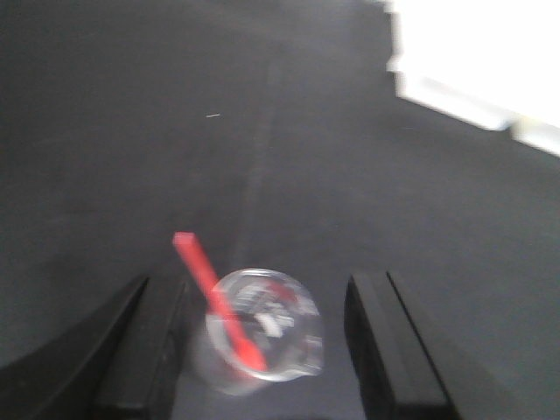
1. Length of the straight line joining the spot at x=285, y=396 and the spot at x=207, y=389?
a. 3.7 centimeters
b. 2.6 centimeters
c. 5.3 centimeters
c
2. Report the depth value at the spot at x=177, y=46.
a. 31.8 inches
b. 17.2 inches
b
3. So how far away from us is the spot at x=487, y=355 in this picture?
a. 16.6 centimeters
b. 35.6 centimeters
b
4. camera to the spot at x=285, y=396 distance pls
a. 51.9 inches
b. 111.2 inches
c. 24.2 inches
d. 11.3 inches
d
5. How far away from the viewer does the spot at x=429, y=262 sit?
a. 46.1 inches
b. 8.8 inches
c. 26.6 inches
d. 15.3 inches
d
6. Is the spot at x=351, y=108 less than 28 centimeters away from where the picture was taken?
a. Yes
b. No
b
